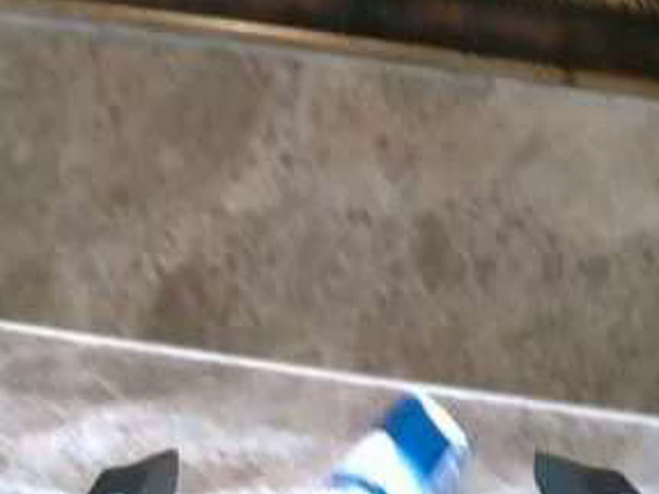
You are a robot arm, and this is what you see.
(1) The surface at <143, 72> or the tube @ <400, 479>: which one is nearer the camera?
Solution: The tube @ <400, 479>
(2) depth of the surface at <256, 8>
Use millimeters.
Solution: Approximately 352mm
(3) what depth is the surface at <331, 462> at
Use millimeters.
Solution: Approximately 332mm
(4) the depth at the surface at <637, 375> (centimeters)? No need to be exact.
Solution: Approximately 38cm
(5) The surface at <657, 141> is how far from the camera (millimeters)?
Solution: Approximately 357mm
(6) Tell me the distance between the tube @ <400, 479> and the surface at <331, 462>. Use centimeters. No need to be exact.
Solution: Approximately 8cm
